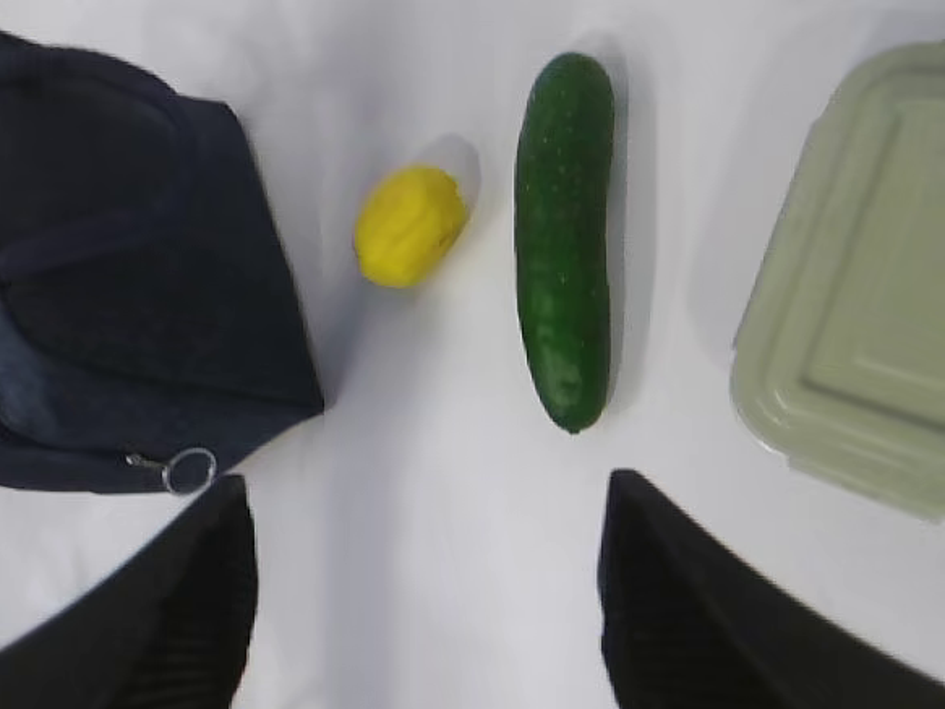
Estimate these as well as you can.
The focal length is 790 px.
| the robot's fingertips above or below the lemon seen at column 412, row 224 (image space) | Below. |
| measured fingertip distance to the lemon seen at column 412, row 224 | 29 cm. |
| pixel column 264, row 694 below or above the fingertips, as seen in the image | Below. |
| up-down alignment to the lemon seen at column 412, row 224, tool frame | Down by 3 cm. |
